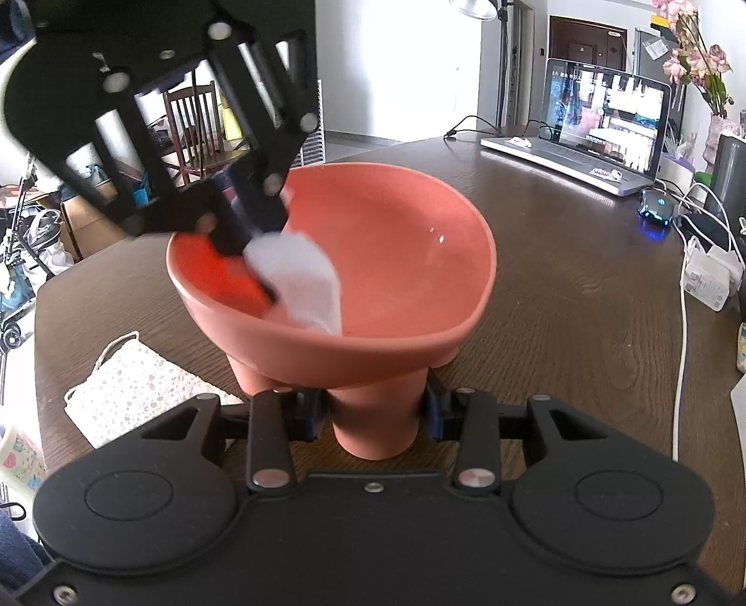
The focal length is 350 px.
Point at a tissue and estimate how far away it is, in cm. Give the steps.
Position in the image: (303, 289)
Edges: (278, 301), (330, 261)
Size in the image = √((330 - 278)² + (301 - 261)²) = 66 px
Real size ≈ 2.2 cm
Depth = focal length · real size / size in the image = 350 · 2.2 / 66 = 11.7 cm
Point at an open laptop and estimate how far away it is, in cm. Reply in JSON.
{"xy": [601, 125], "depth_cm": 56.9}
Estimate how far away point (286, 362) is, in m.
0.087
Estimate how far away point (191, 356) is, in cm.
18.3
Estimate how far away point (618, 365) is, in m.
0.168
